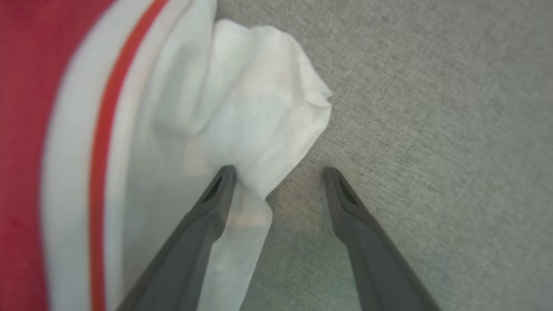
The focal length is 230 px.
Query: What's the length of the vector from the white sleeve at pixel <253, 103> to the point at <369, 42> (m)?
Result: 0.055 metres
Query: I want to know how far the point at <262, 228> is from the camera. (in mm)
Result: 97 millimetres
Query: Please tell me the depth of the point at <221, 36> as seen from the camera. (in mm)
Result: 86 millimetres
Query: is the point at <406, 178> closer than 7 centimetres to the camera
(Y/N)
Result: N
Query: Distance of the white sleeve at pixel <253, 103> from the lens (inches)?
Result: 3.5 inches
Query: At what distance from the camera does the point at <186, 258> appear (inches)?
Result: 2.5 inches
